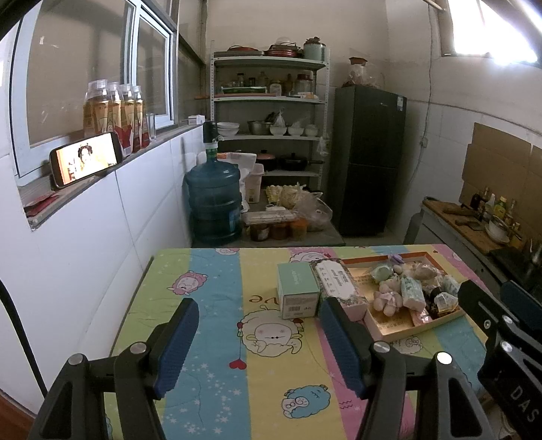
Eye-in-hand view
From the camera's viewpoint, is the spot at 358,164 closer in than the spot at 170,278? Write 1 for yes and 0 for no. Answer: 0
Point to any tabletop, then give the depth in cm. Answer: 218,354, 32 centimeters
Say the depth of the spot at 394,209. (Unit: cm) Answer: Around 224 centimeters.
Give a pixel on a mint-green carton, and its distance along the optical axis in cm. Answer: 296,288, 38 centimeters
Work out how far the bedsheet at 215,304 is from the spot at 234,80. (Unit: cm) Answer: No bedsheet in this image.
